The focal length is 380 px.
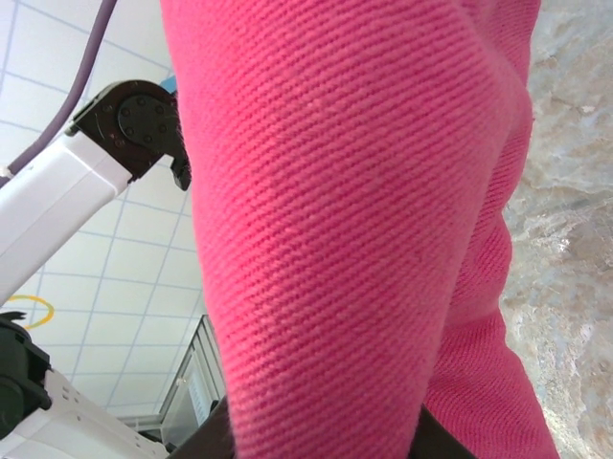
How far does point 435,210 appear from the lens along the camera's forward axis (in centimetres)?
6.1

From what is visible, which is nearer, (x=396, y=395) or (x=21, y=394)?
(x=396, y=395)

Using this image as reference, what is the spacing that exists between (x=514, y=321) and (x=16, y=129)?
1.938ft

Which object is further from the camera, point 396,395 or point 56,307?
point 56,307

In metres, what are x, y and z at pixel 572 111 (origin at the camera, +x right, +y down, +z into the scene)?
(0.202, -0.092, 0.288)

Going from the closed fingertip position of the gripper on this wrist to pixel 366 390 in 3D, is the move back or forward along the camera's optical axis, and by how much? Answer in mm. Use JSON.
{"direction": "back", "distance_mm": 35}

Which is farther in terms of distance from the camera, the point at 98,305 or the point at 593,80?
the point at 98,305

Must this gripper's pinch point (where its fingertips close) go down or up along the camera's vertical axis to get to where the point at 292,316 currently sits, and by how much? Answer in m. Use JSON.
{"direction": "up", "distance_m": 0.022}

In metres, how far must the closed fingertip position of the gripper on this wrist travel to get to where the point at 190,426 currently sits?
0.724

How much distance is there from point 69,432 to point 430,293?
1.282 feet

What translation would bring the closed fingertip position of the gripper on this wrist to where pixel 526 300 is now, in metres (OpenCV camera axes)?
(0.164, 0.019, 0.193)

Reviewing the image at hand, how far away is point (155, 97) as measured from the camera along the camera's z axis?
0.905ft

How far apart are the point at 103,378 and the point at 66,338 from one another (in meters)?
0.126

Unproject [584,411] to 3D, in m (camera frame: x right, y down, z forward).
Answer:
(0.181, 0.120, 0.246)

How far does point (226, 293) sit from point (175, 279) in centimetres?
66.3

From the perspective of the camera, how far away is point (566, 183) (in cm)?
28.2

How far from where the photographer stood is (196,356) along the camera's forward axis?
73.7 cm

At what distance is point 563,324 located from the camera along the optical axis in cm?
26.5

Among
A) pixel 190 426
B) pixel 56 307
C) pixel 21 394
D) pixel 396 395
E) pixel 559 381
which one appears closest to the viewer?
pixel 396 395

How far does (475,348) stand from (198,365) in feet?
2.310

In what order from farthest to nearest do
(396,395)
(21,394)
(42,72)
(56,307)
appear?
(56,307), (42,72), (21,394), (396,395)

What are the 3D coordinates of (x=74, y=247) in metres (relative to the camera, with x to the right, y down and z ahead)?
(-0.358, 0.025, 0.565)

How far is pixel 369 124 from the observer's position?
0.184 feet

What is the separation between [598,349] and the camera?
9.73 inches

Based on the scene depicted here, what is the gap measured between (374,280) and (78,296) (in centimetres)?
68.1

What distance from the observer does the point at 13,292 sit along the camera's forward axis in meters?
0.280

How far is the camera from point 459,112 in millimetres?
60
